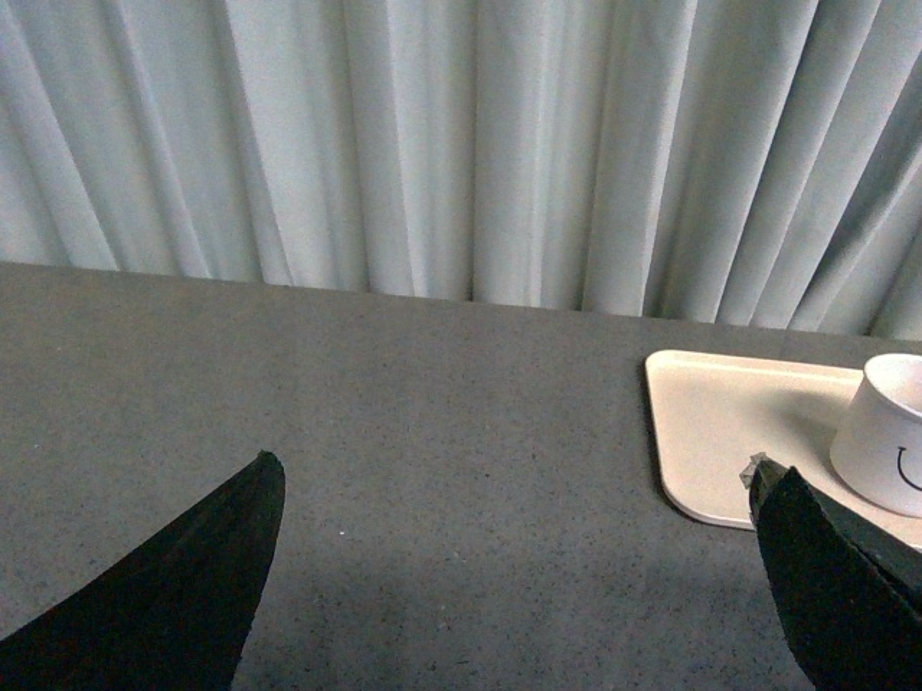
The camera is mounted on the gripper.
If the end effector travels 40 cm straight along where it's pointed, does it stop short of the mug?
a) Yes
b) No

b

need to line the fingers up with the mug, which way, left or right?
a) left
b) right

b

